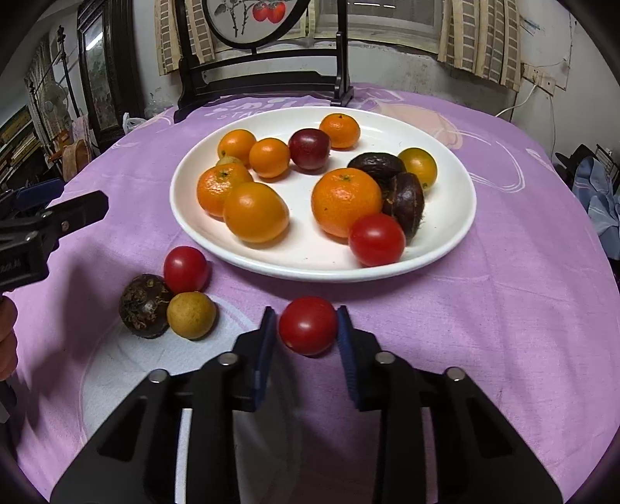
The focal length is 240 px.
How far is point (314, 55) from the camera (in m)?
0.310
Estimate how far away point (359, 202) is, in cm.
13.1
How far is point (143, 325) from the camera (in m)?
0.112
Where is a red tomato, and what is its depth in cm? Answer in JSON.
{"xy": [185, 269], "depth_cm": 12.6}
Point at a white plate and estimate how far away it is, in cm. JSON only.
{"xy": [461, 216], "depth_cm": 13.7}
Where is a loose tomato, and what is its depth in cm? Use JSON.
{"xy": [308, 326], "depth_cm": 10.3}
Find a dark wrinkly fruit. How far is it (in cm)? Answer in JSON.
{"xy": [143, 304], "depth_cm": 11.6}
